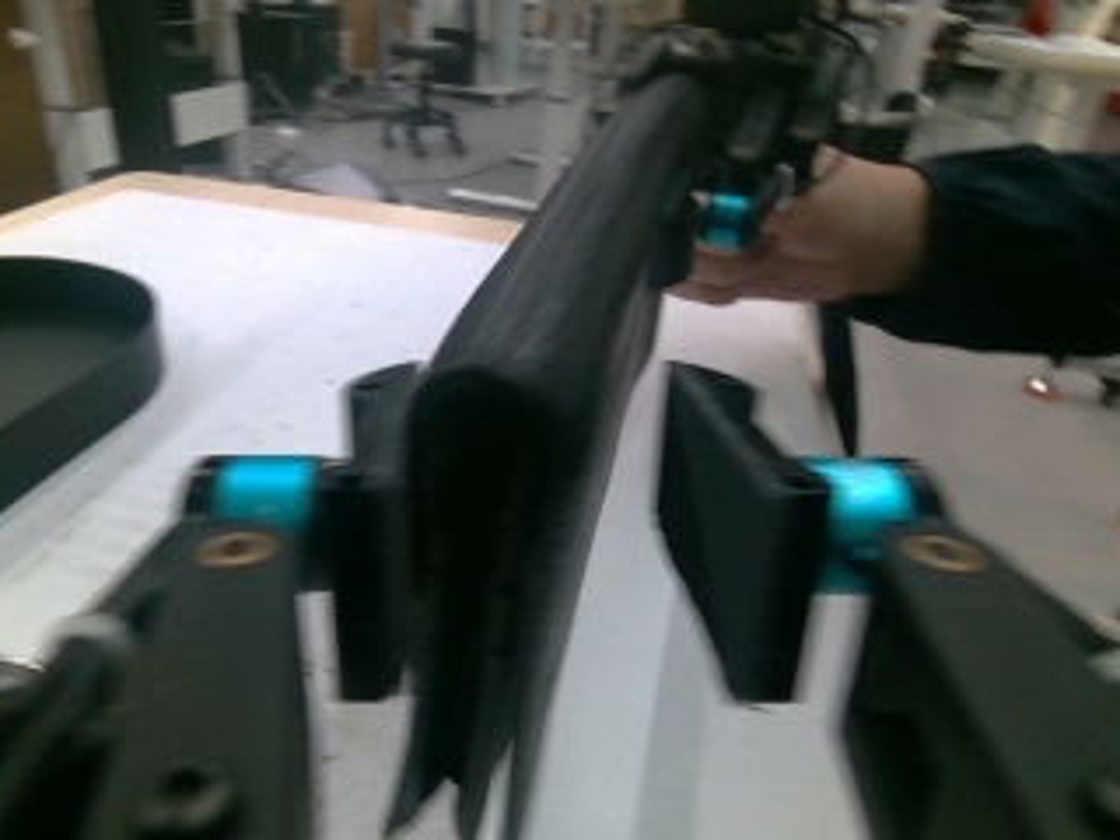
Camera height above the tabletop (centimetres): 17.5
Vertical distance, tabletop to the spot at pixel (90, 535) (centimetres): 0.0
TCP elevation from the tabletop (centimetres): 11.0
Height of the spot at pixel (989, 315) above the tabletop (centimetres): 4.4
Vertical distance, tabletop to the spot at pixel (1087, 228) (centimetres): 8.7
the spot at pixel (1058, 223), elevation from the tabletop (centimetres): 8.8
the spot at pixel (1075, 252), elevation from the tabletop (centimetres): 7.7
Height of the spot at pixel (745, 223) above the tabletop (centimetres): 11.3
